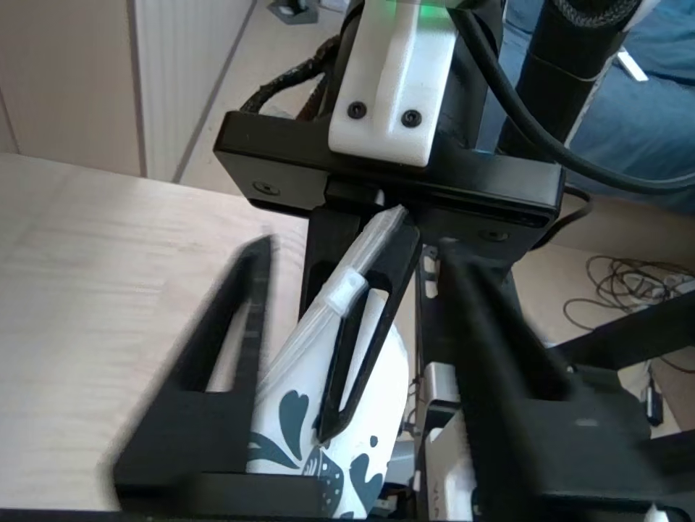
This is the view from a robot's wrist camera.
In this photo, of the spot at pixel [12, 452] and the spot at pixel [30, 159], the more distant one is the spot at pixel [30, 159].
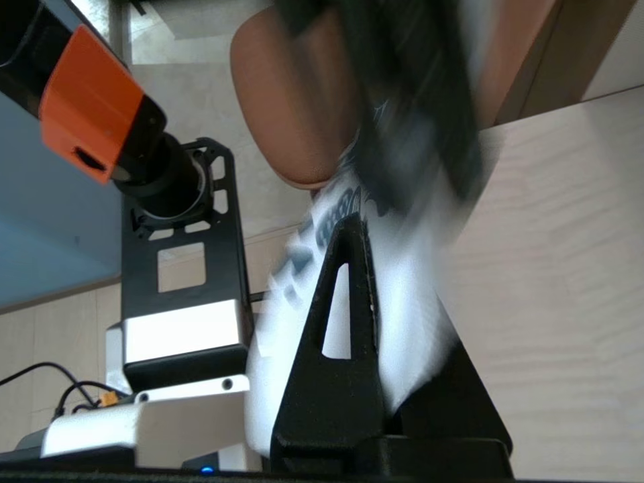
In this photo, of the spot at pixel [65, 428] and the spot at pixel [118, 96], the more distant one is the spot at pixel [118, 96].
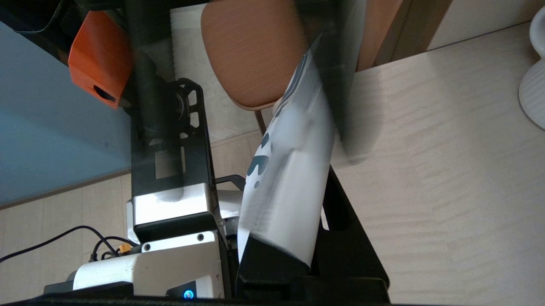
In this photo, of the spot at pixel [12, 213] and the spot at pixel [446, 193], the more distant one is the spot at pixel [12, 213].
